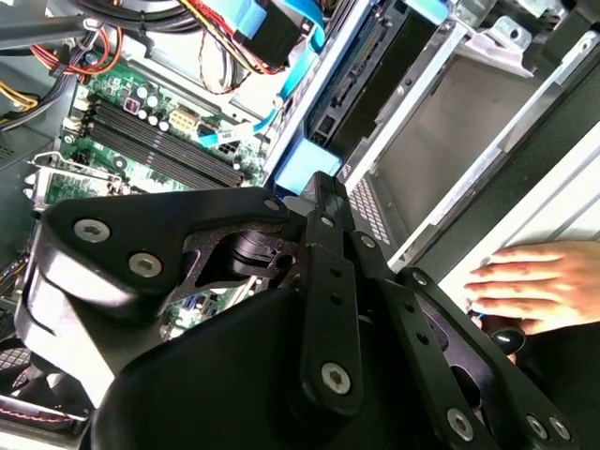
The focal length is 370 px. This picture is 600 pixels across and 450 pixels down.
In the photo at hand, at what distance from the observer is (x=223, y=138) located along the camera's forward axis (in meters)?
0.263

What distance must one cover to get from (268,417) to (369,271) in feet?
0.199

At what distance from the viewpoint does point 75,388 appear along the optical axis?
305mm

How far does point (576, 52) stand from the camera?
141mm

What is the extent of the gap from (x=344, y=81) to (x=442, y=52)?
4.2cm

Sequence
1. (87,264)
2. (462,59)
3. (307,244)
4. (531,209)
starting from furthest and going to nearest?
(531,209)
(462,59)
(307,244)
(87,264)

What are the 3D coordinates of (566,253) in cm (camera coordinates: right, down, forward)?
(27.4, 3.1, 37.5)

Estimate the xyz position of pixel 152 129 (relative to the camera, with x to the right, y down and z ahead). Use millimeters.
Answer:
(-120, -76, 303)

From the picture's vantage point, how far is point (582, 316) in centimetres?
36.4

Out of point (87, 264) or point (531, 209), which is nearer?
point (87, 264)

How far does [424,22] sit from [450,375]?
0.134 metres

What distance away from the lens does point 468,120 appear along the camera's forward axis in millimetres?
225

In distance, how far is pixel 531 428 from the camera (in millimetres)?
79

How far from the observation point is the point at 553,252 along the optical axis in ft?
1.234

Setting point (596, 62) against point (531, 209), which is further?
point (531, 209)

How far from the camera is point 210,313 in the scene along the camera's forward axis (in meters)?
0.413

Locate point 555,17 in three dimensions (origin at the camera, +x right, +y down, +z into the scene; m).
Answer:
(0.096, -0.077, 0.137)

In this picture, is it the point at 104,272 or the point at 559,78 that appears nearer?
the point at 104,272

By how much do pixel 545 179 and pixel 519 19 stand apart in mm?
265

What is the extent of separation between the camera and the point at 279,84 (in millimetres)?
300

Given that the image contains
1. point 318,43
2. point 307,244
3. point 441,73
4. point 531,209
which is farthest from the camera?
point 531,209

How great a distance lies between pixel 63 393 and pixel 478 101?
37.6 centimetres

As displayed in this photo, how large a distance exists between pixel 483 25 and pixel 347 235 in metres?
0.104
